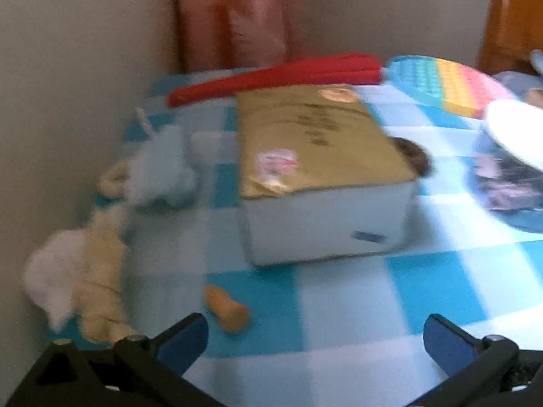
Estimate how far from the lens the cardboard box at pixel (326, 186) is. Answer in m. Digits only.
0.167
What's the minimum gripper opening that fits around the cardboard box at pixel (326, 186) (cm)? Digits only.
9.1
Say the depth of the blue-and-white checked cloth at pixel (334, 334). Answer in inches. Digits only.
6.9
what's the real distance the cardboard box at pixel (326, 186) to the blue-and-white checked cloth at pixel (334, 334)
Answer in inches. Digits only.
3.1
